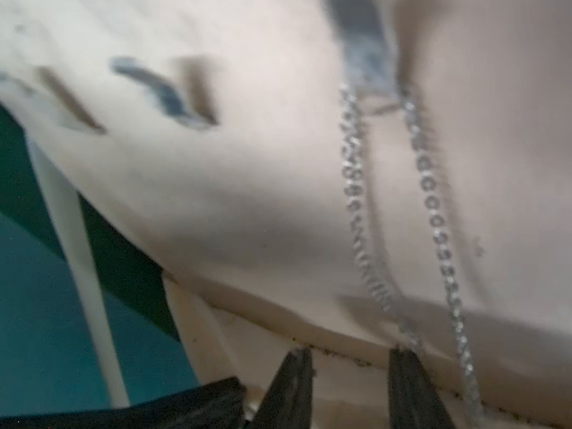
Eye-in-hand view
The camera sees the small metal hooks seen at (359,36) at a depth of 5 centimeters.
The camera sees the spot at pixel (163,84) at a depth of 7 centimeters.
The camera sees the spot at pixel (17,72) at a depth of 9 centimeters.
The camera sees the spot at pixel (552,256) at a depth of 7 centimeters.
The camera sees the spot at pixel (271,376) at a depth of 15 centimeters.
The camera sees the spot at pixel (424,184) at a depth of 7 centimeters.
